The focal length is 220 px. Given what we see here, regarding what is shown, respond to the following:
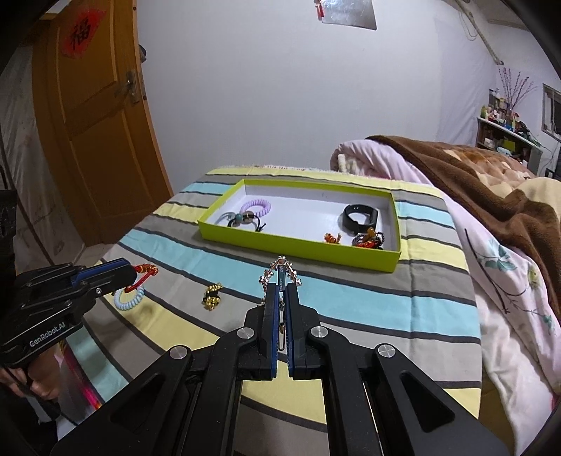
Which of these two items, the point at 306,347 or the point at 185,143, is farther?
the point at 185,143

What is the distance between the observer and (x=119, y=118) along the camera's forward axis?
0.741 m

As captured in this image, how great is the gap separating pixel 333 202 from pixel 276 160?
1.089 m

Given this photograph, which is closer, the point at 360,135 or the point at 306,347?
the point at 306,347

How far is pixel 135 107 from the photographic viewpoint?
72.4 cm

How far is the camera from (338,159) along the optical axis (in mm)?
715

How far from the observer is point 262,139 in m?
1.262

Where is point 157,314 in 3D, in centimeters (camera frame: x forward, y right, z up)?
(21.8, -14.6, -9.4)

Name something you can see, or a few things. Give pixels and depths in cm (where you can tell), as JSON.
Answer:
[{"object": "pale blue coil tie", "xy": [128, 298]}, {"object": "orange door", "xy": [95, 140]}, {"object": "silver bead chain", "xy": [281, 272]}, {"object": "black band", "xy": [361, 217]}, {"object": "lime-green tray", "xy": [298, 245], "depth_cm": 25.6}]

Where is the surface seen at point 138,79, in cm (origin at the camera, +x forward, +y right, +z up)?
(63.6, -65.0, 72.3)

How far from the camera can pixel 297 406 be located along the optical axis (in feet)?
0.442

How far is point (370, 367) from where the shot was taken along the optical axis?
0.201 feet

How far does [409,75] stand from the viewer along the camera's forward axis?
3.286 ft

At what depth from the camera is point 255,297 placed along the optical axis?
23.1 centimetres

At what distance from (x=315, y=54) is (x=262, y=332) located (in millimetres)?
1427

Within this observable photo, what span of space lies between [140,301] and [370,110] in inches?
60.88

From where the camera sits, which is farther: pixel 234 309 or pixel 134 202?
pixel 134 202

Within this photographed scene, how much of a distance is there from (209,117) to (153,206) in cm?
62.9
